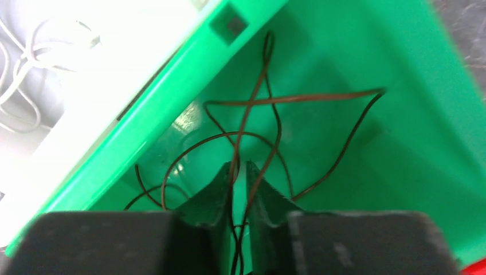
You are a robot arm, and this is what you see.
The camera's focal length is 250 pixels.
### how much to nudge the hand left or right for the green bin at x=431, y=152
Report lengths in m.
Right by 0.075 m.

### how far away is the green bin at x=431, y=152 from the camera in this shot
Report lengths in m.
0.096 m.

